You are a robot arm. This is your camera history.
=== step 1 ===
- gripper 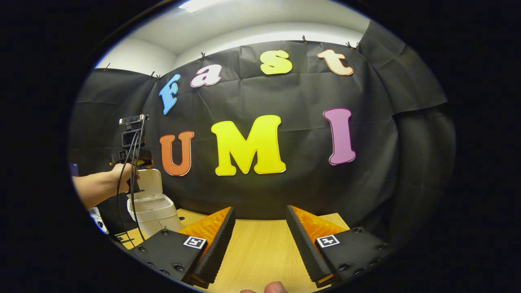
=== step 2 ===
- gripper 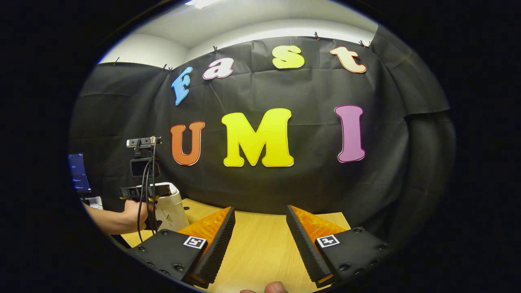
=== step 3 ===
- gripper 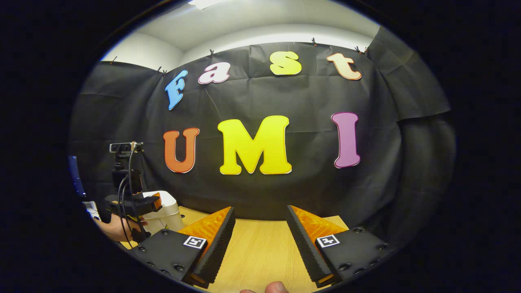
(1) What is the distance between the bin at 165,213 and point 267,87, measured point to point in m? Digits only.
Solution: 0.817
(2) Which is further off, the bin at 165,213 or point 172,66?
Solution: point 172,66
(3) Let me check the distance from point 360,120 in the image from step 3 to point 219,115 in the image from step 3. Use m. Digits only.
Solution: 0.779
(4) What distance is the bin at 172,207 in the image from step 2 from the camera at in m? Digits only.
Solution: 0.364
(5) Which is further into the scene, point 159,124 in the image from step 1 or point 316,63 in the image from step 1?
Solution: point 159,124 in the image from step 1
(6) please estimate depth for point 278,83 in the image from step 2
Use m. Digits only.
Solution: 0.615
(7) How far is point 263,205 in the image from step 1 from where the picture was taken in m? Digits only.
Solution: 0.654
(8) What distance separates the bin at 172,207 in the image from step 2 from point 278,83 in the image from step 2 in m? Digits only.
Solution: 0.819
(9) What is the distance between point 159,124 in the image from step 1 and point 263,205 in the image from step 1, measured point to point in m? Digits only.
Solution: 0.965
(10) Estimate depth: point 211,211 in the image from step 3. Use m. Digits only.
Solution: 0.717
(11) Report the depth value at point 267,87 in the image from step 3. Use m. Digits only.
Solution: 0.644
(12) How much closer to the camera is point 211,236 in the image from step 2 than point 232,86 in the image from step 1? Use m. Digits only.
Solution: 0.598
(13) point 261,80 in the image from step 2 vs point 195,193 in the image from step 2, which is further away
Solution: point 195,193 in the image from step 2
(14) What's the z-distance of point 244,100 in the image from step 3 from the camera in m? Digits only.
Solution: 0.660
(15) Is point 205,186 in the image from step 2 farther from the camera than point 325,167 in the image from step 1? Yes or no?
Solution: Yes
